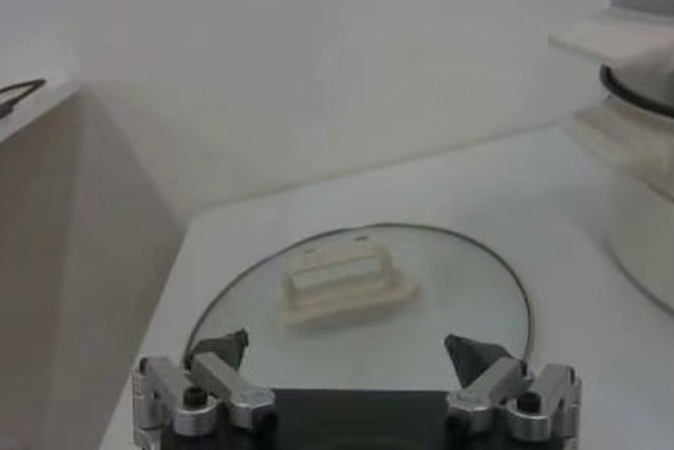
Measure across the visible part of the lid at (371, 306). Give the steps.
Real size ≈ 27.6 cm
Edges: (210, 306), (530, 306)
Size in pixels = 530 − 210 = 320 px
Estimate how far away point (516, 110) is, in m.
0.625
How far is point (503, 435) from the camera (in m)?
0.144
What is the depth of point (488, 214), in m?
0.499
